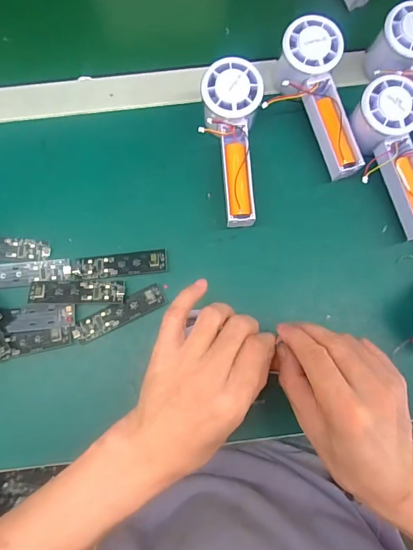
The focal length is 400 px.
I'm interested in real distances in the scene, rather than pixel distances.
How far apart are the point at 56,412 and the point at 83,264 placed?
142mm

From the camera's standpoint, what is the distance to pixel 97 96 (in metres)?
0.435

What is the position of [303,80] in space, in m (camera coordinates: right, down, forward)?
(0.095, -0.191, 0.394)

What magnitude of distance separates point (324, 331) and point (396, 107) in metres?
0.220

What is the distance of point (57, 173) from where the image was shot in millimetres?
419

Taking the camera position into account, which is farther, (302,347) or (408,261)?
(408,261)

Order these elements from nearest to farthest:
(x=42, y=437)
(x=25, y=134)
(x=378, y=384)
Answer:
(x=378, y=384), (x=42, y=437), (x=25, y=134)

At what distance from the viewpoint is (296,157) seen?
42.0 cm

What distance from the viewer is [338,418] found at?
0.263 meters

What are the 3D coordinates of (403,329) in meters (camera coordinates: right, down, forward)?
(0.190, 0.053, 0.385)

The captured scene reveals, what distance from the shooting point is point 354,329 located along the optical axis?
0.385 metres

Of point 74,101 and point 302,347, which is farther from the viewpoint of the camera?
point 74,101

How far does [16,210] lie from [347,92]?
1.247ft

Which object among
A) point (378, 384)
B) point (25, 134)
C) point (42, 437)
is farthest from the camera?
point (25, 134)

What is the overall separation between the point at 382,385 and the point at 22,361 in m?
0.314

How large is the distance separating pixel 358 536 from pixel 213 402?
229 millimetres

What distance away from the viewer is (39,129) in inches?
16.85

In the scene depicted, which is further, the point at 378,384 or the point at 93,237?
the point at 93,237

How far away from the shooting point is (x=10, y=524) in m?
0.278

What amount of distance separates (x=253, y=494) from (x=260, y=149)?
0.364m

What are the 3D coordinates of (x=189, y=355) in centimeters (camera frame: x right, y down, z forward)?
(-1.2, 5.6, 28.0)

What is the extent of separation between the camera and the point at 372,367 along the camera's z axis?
0.924 feet

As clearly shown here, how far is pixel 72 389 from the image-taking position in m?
0.378
